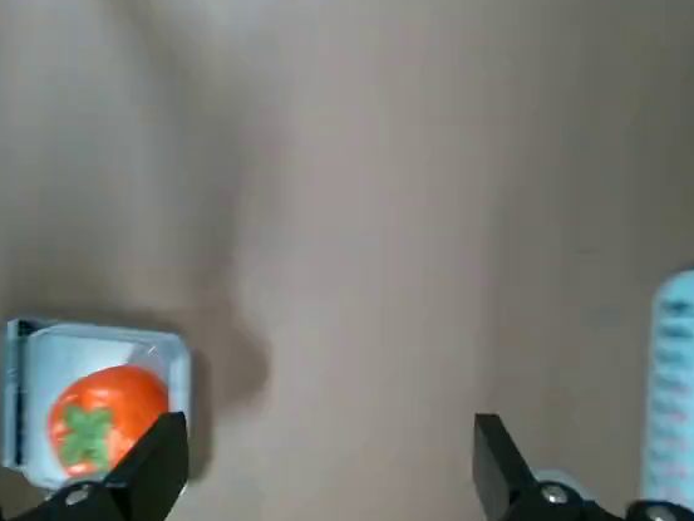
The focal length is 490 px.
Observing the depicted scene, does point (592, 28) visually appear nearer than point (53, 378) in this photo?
Yes

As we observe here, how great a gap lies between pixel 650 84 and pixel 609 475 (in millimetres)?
287

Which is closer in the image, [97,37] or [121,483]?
[121,483]

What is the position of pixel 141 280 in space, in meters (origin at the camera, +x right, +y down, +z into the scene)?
(-0.187, 0.018, 0.446)

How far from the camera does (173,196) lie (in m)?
0.434

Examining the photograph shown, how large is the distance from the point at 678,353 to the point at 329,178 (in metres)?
0.284

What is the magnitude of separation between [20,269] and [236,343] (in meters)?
0.236

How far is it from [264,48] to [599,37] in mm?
262

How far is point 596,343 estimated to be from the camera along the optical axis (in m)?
0.354

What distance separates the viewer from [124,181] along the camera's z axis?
445mm

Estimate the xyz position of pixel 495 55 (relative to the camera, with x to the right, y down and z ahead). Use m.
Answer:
(0.113, -0.156, 0.362)

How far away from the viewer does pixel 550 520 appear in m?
0.089

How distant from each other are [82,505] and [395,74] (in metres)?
0.357

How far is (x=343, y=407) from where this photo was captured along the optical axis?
40.7cm

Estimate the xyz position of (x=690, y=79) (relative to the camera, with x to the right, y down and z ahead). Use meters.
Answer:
(0.243, -0.128, 0.331)

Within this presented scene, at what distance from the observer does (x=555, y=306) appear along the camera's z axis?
36.1 cm

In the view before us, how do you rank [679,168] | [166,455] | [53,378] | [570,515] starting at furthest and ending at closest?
[53,378] → [679,168] → [166,455] → [570,515]

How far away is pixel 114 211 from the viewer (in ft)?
1.475

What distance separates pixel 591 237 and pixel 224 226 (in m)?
0.296

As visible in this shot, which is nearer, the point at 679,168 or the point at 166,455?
the point at 166,455

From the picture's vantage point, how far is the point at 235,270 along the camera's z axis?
1.389 ft

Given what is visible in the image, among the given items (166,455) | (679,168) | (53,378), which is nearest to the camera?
(166,455)

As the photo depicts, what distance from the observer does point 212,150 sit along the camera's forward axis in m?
0.423
